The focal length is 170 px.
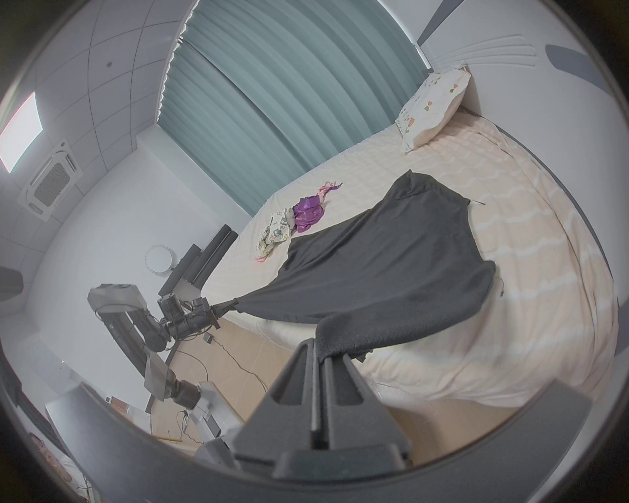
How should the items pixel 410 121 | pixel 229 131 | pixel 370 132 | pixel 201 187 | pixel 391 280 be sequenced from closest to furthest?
1. pixel 391 280
2. pixel 410 121
3. pixel 370 132
4. pixel 229 131
5. pixel 201 187

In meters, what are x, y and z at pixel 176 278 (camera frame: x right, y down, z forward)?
(-2.188, 0.427, 2.235)

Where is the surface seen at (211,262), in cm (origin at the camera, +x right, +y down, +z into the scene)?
(-174.8, 18.8, 261.6)

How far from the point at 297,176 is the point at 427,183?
6.067ft

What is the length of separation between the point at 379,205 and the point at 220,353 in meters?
1.69

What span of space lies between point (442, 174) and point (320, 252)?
0.44m

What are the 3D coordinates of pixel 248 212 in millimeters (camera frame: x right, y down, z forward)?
(-1224, -740, 3030)

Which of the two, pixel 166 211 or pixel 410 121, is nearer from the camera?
pixel 410 121

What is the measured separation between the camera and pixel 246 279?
2.678 ft

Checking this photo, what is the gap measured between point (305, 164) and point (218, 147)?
4.455 ft

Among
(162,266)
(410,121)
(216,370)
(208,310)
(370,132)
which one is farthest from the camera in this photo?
(162,266)

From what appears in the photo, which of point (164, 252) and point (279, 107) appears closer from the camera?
point (279, 107)

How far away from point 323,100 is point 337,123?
25.6cm

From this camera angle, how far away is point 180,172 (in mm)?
2272

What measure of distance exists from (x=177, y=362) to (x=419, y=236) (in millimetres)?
3108

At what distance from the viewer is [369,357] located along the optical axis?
24.8 centimetres

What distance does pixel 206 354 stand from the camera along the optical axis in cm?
142.2

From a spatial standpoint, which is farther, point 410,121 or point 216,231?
point 216,231

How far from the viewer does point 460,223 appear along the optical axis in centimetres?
27.1

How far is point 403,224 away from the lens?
37.9 cm

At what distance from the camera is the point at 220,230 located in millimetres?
2750

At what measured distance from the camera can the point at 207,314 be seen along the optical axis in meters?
0.41

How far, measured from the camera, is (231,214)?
2.90 m
